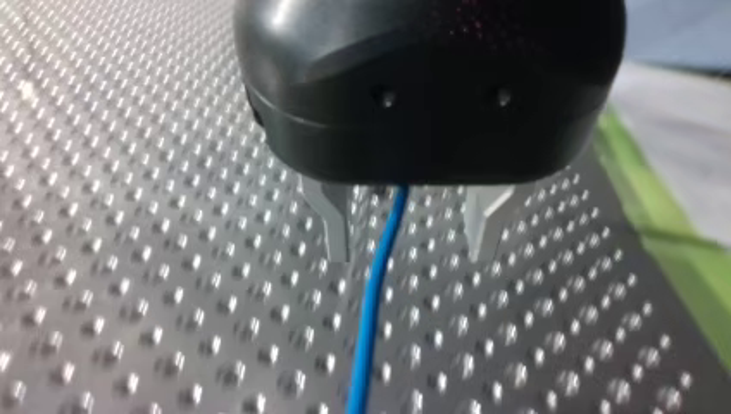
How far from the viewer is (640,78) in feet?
1.998

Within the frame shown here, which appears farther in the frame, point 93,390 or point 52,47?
point 52,47

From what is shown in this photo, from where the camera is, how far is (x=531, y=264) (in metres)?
0.253

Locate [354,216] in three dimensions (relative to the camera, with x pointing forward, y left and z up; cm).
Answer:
(26.2, 0.9, 0.4)

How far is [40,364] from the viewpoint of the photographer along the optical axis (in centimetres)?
16.3

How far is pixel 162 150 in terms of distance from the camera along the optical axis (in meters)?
0.282

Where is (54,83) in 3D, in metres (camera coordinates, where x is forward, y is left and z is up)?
(0.327, 0.197, 0.087)

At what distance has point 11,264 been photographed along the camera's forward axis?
0.641ft

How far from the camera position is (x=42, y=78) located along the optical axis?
13.01 inches

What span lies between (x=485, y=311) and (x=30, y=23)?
41.4cm

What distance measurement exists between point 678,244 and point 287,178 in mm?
221

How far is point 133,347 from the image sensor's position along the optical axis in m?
0.175

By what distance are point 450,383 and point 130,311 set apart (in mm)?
117

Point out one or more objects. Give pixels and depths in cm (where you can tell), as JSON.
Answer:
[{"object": "blue cable", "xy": [373, 319]}, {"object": "table", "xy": [130, 259], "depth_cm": 20.9}]

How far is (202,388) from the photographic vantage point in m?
0.167

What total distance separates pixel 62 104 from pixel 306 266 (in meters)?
0.194

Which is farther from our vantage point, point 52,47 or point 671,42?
point 671,42
